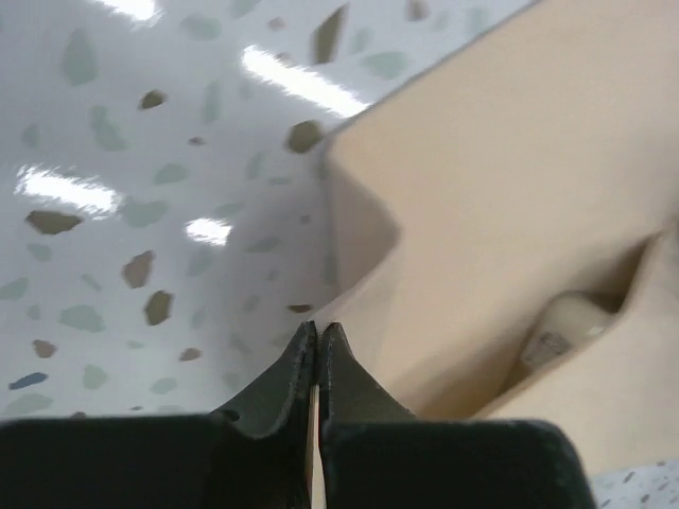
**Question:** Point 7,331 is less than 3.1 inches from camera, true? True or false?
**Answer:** False.

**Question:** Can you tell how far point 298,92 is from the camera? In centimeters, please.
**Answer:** 18.8

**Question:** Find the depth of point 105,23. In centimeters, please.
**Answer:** 15.3

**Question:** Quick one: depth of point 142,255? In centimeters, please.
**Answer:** 19.3

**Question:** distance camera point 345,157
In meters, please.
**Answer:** 0.208

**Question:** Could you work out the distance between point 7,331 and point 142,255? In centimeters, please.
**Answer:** 6.8

